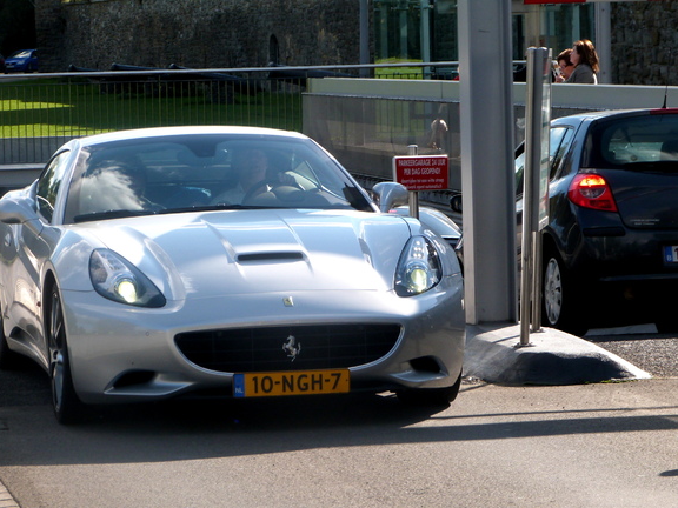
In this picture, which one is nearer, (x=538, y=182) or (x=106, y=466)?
(x=106, y=466)

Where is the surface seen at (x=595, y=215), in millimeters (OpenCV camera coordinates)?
(1668, -249, 15129)

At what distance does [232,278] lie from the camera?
32.8ft

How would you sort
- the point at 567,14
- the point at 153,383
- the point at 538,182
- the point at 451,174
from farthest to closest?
the point at 567,14 → the point at 451,174 → the point at 538,182 → the point at 153,383

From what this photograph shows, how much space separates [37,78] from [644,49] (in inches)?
814

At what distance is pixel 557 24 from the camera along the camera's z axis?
55510 millimetres

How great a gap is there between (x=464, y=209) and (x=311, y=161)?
2187mm

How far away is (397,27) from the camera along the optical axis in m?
68.2

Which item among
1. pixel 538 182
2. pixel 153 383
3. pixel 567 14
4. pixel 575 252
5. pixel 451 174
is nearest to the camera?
pixel 153 383

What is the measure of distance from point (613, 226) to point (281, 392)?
5577 mm

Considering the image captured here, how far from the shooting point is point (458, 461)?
8.96 m

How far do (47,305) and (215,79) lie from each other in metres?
21.4

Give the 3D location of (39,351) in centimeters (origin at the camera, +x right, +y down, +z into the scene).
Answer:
(-150, 49, 1163)

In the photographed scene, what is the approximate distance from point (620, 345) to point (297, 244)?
4.12 metres

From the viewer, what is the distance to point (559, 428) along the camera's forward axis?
394 inches

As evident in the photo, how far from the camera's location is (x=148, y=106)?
32326 mm

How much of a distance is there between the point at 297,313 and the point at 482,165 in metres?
4.37

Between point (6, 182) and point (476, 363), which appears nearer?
point (476, 363)

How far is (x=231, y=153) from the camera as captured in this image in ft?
39.2

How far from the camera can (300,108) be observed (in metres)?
33.8

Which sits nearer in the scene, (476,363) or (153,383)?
(153,383)

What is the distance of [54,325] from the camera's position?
35.1ft

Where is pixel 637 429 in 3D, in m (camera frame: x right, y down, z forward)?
(1.27, 0.75, 9.85)
